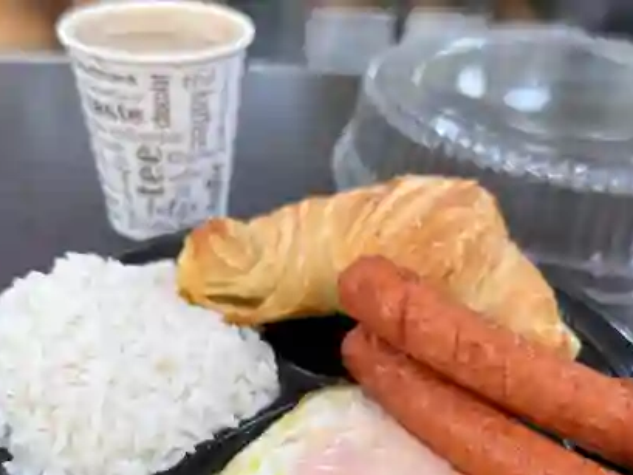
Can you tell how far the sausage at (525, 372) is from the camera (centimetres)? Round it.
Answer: About 55 cm from the camera.
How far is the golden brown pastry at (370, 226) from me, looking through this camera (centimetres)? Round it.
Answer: The golden brown pastry at (370, 226) sits about 61 cm away.
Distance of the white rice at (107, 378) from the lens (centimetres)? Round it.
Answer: 57 cm.
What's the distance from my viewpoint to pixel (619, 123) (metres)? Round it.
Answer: Roughly 0.74 m.
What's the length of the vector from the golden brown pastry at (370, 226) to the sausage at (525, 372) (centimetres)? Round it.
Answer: Somewhere around 9 cm.
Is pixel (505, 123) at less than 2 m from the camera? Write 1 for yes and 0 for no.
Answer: 1
